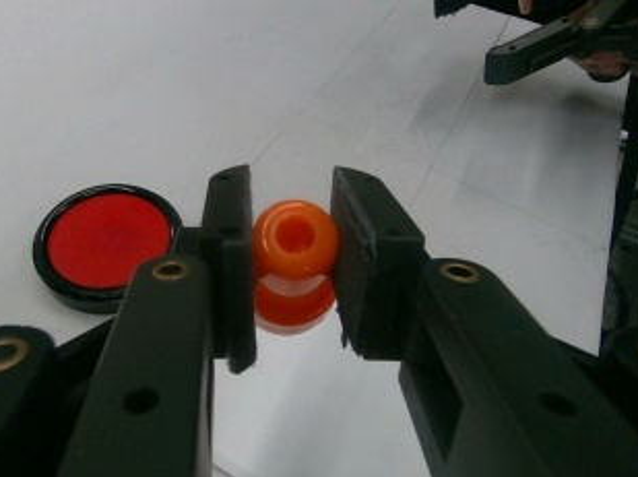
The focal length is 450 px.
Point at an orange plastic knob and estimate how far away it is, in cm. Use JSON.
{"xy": [294, 228], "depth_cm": 10.5}
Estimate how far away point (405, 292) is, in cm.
8.5
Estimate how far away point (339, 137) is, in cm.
28.8
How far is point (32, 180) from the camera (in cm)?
24.2
